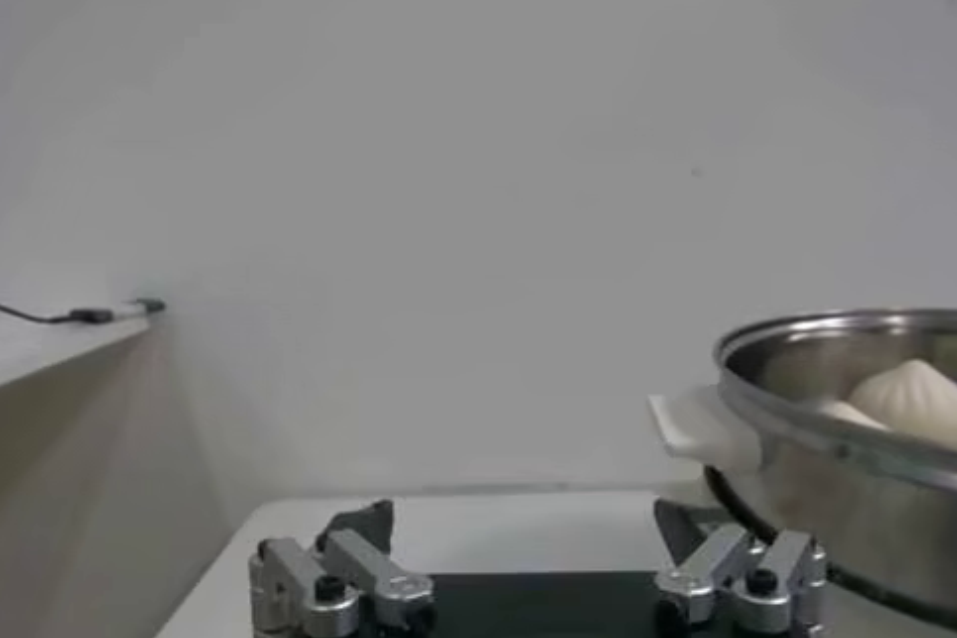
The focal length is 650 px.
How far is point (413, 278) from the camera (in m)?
0.658
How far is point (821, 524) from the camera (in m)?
0.280
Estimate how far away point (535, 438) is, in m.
0.697
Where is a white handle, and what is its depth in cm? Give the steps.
Position in the image: (708, 434)
Opposite edges: (664, 441), (748, 424)
Apparent size = sqrt((748 - 664)^2 + (441 - 424)^2) = 86 px
True size ≈ 4.1 cm
Depth = focal length * true size / apparent size = 650 * 4.1 / 86 = 31.0 cm
